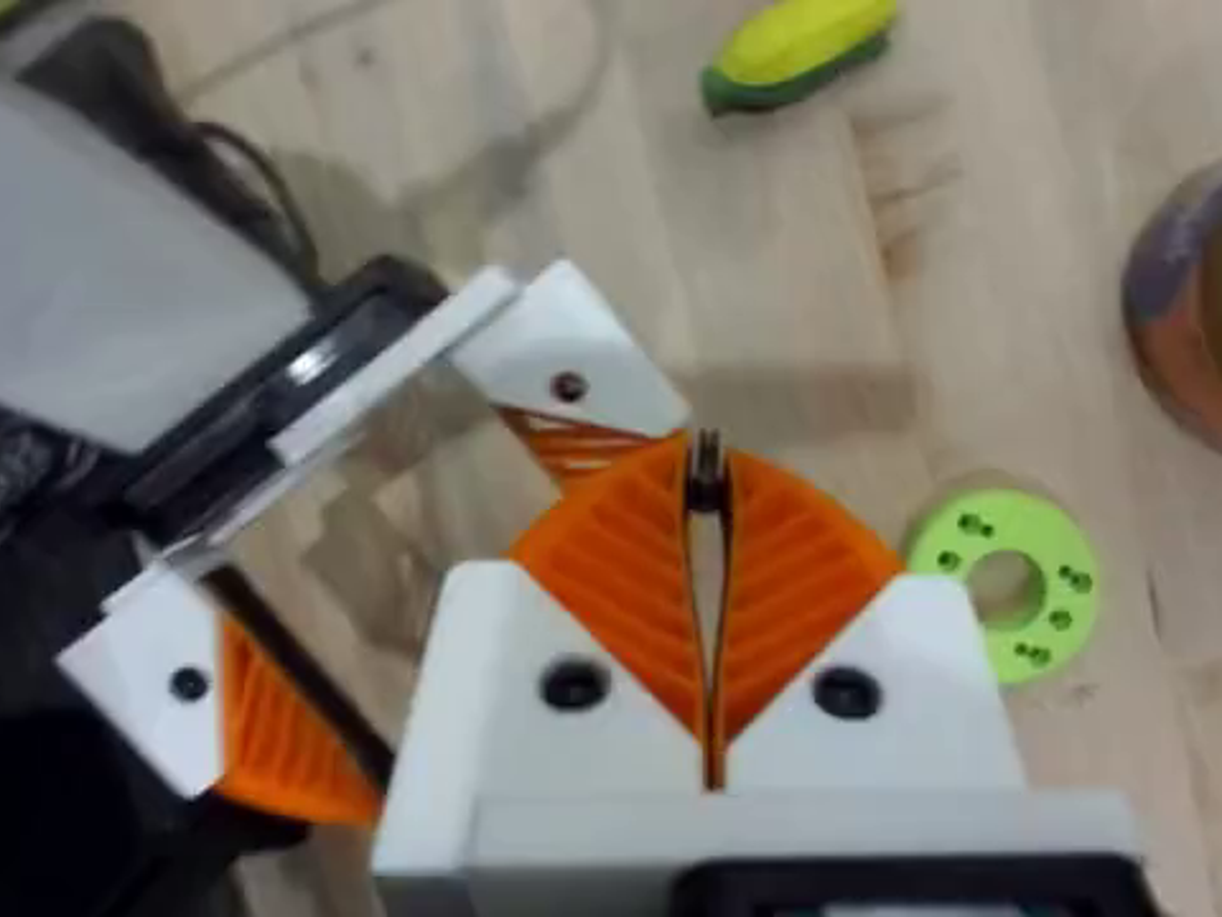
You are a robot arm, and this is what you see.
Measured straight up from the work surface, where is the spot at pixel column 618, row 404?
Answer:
6.9 inches.
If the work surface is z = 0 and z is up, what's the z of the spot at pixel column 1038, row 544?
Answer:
0.8 inches.
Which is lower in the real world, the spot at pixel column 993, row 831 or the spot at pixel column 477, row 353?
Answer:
The spot at pixel column 477, row 353.
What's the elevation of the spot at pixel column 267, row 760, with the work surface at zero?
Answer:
6.7 inches.
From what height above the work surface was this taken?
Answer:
16.7 inches.
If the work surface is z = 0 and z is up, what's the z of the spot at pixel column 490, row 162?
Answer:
0.0 inches.
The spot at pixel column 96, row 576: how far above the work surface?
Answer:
7.4 inches.
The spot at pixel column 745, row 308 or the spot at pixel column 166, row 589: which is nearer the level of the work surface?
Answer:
The spot at pixel column 745, row 308.
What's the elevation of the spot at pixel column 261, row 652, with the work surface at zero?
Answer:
6.6 inches.
